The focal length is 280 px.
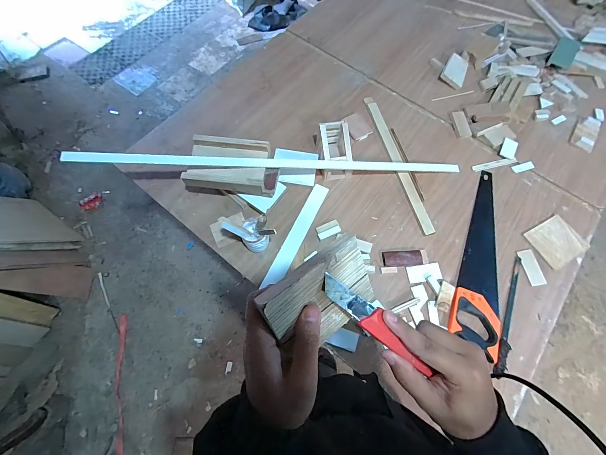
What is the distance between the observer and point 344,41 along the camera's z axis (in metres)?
1.072

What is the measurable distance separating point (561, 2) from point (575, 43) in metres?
0.326

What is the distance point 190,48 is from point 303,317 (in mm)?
2474

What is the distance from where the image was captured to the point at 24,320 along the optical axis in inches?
50.91

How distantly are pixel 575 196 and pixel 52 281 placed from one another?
2080mm

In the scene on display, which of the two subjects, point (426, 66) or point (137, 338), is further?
point (137, 338)

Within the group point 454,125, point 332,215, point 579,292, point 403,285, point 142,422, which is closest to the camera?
point 403,285

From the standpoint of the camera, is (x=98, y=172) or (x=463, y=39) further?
(x=98, y=172)

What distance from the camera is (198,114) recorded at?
927mm

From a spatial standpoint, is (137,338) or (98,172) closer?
(137,338)

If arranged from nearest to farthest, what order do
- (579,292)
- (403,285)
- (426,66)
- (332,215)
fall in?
(403,285) < (332,215) < (426,66) < (579,292)

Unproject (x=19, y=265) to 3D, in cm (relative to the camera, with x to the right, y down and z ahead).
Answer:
(-122.5, 16.7, 124.4)

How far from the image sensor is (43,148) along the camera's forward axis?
175.1 cm

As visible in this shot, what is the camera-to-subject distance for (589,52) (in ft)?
3.437

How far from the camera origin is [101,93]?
1.913 m

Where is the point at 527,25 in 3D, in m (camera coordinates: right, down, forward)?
(0.905, -0.812, 1.127)

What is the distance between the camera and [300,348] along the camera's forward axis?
0.234 m

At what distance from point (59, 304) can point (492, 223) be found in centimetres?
185.1

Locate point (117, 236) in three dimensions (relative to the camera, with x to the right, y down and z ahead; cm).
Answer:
(-100.3, 5.0, 155.0)

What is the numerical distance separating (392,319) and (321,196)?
57.8 cm

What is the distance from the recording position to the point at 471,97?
3.210 feet

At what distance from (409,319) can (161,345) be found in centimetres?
120.5

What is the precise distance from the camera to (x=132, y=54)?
2047mm
